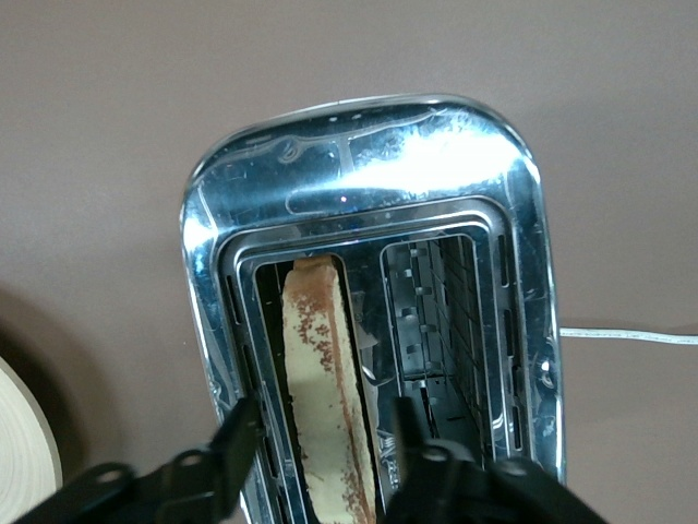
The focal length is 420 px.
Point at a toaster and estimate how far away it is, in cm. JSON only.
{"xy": [416, 190], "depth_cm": 16.3}
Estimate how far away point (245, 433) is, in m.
0.149
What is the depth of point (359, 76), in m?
0.328
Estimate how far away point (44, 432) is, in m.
0.353
